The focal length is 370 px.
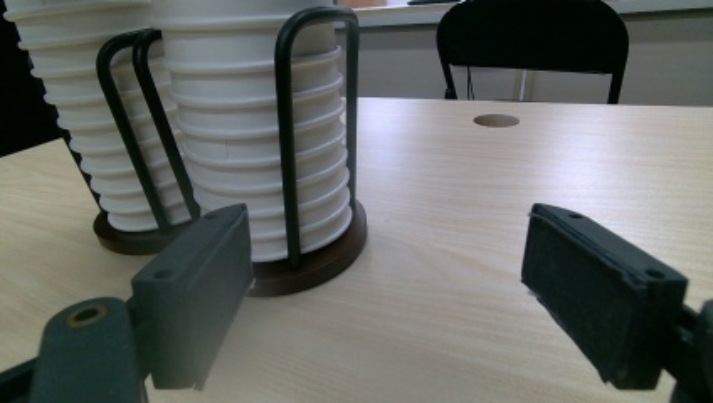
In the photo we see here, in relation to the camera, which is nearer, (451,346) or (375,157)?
(451,346)

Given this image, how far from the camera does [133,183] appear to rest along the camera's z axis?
22.2cm

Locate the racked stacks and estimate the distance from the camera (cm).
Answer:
(261, 160), 16.7 cm

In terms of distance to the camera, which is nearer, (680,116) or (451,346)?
(451,346)

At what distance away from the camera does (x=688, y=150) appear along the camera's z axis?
1.008ft

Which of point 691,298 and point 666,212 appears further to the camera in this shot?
point 666,212

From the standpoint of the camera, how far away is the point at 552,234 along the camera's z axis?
0.282ft

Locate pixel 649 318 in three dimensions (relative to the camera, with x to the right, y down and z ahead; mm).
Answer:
(51, 21, 63)

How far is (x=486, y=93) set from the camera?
4.978 ft

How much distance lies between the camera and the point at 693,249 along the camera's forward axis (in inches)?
7.83

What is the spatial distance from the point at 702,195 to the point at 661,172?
3.7 cm

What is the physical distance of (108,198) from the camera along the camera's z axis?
23.1 cm

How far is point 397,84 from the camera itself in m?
1.653

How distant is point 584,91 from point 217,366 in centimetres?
160.6

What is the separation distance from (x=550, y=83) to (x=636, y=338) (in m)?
1.598

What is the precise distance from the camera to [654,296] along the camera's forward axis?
6.2 centimetres

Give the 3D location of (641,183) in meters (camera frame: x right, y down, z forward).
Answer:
(0.209, -0.013, 0.266)

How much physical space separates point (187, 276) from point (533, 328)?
0.152m
